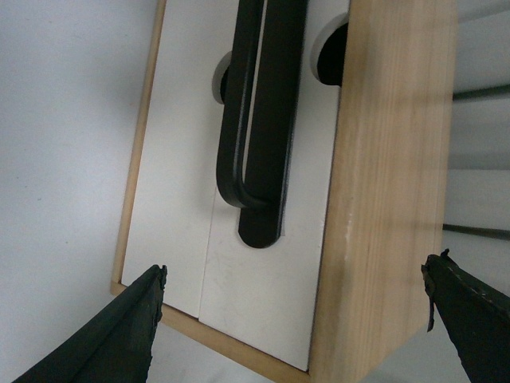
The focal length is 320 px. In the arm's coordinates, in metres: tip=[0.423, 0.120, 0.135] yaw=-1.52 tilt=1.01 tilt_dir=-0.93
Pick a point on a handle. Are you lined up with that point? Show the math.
Handle: pixel (263, 120)
Going straight down, the gripper lands at: (26, 215)
Offset right in the picture: about 0.053 m
Offset up in the picture: about 0.059 m
Picture right, in the arm's axes = (cos(yaw), sin(yaw)) = (cos(-1.52), sin(-1.52)) = (0.051, -0.999)
Picture up, in the arm's axes = (-sin(yaw), cos(yaw)) = (0.999, 0.051)
Move = offset right * picture right + offset up * picture up = 0.053 * (0.051, -0.999) + 0.059 * (0.999, 0.051) = (0.062, -0.050) m
Goal = tip + move = (0.423, 0.120) + (0.062, -0.050) = (0.485, 0.070) m
Distance to move = sqrt(0.062^2 + (-0.050)^2) = 0.080 m
Lined up (within 0.02 m)? 0.080 >= 0.02, so no
